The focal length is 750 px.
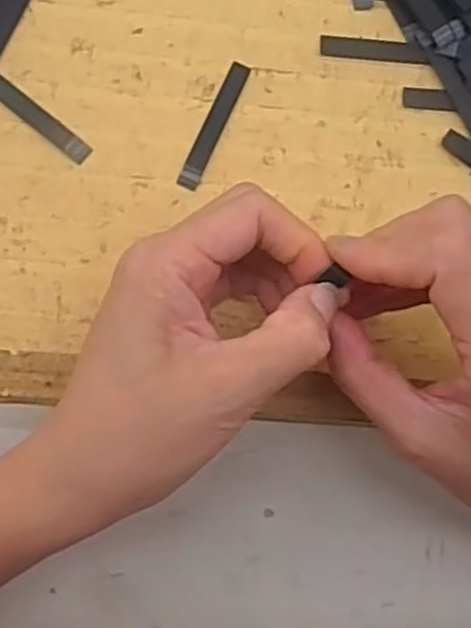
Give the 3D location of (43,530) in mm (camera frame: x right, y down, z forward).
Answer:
(-61, 68, 247)

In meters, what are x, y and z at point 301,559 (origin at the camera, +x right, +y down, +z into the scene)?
(0.028, 0.104, 0.332)

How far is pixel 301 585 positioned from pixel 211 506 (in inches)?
2.00

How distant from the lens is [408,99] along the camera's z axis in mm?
331

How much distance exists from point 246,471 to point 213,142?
144mm

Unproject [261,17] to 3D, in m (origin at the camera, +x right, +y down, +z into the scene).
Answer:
(0.012, -0.134, 0.326)

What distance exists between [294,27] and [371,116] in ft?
0.176

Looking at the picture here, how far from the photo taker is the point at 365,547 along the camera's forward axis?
1.097 feet

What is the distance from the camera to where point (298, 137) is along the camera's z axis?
326 millimetres

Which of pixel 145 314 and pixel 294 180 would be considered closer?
pixel 145 314

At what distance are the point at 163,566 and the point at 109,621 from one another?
0.030 meters

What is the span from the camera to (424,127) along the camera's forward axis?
1.084 feet

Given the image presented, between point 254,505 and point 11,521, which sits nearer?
point 11,521

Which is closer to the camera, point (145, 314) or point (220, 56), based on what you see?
point (145, 314)

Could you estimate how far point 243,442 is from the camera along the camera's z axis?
1.085 feet

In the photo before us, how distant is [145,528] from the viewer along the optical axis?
325 millimetres

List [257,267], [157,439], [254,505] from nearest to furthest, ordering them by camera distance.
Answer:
[157,439] < [257,267] < [254,505]

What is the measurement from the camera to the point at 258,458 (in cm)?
33.2

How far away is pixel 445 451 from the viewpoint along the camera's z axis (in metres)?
0.261

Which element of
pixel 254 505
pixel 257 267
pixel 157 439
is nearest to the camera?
pixel 157 439

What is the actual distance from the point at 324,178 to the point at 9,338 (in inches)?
5.89

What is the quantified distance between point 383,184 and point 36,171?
15.1 cm

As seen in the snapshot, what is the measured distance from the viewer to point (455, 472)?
0.265m
